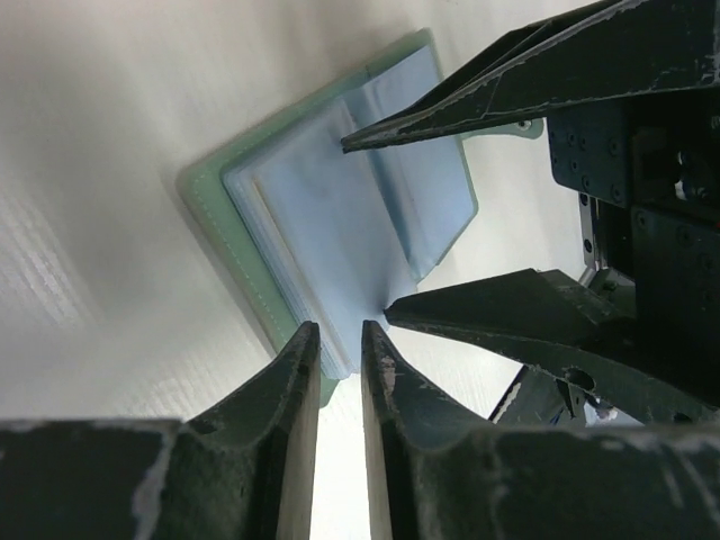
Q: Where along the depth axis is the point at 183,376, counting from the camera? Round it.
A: about 0.15 m
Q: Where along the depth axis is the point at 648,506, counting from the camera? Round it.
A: about 0.03 m
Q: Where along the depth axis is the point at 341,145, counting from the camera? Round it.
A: about 0.18 m
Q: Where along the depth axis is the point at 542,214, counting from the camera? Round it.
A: about 0.36 m
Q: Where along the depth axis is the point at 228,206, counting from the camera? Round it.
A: about 0.16 m
